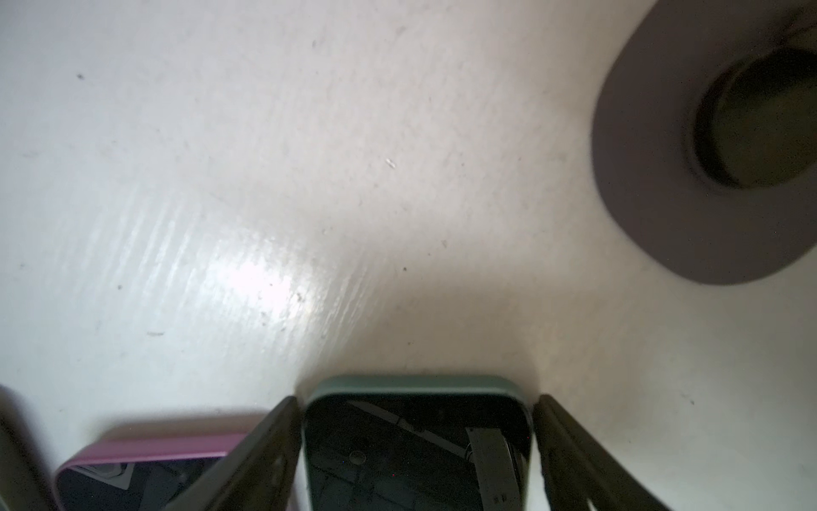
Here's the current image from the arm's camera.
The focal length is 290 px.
Measured at the fingertips, my distance to the pink-cased phone @ (146, 464) is 8.5cm.
